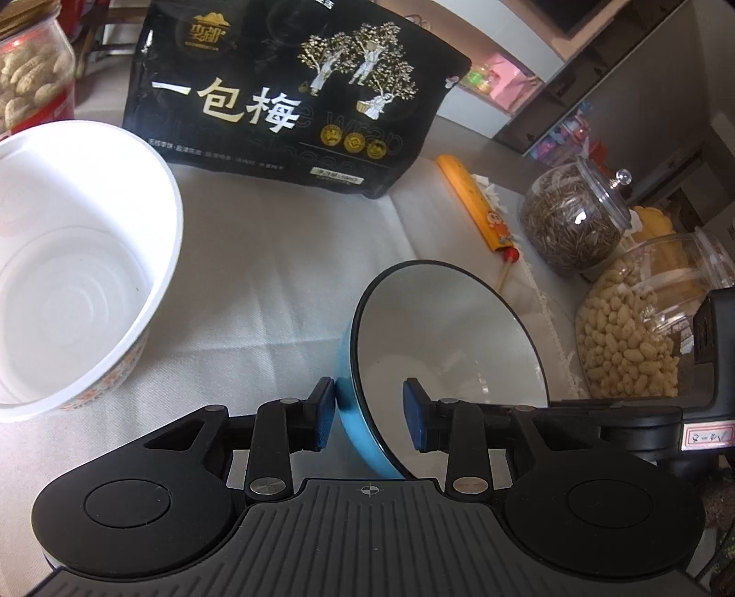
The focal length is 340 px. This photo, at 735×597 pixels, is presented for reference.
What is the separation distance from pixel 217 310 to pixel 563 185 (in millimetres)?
462

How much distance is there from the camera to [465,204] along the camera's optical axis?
40.8cm

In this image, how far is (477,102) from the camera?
1.638 meters

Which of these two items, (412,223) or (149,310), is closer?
(149,310)

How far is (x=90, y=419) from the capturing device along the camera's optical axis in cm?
12.6

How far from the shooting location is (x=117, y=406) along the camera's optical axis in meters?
0.138

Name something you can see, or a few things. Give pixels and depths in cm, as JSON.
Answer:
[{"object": "cloth-covered tabletop", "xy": [285, 257], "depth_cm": 23.8}, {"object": "blue bowl", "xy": [448, 340], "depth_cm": 21.0}, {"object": "deep white tub", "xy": [78, 257], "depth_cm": 15.5}]

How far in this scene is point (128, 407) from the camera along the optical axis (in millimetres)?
142

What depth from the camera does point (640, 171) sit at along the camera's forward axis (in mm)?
3052

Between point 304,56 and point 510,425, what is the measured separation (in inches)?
9.41

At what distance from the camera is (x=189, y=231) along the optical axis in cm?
20.7

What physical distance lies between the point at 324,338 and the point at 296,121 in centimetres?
16.0

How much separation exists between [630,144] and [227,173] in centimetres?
401.0

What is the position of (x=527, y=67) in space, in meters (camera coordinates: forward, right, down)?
(1.461, 0.901, -1.335)

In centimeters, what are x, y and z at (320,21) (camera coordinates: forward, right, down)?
(16.7, -3.1, -18.3)

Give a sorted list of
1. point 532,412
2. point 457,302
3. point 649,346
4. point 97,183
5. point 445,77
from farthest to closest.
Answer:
point 649,346, point 445,77, point 457,302, point 97,183, point 532,412

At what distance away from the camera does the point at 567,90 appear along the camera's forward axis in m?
1.723

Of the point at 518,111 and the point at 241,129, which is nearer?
the point at 241,129
